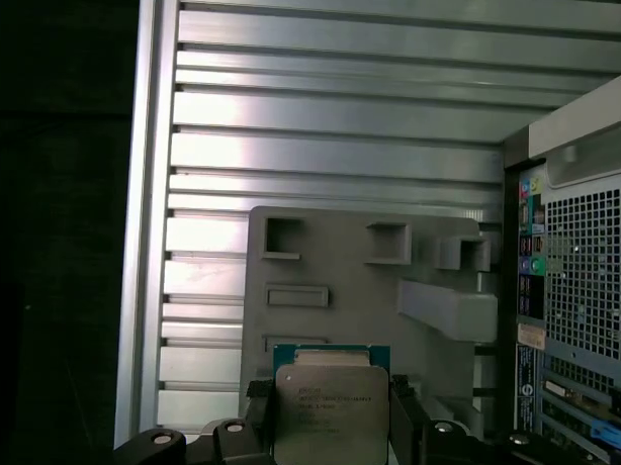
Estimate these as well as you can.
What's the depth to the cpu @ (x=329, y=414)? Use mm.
148 millimeters
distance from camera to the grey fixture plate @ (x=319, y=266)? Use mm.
371 millimeters
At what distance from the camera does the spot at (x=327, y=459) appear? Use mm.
147 millimeters
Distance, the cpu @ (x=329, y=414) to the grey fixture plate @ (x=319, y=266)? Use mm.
226 millimeters
